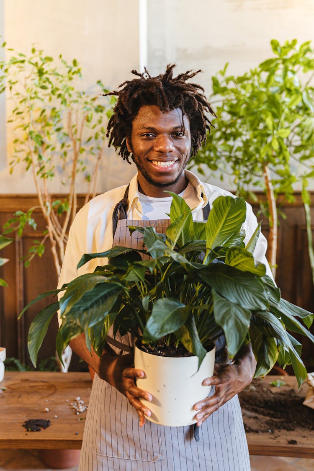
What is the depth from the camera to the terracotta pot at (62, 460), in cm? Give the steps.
Edges: (39, 458), (79, 458)
True size across the view ≈ 19.3 cm
Size in pixels = 79 - 39 = 40 px
Focal length ≈ 440 px
Distance from the camera = focal length · true size / size in pixels = 440 · 19.3 / 40 = 212.3 cm
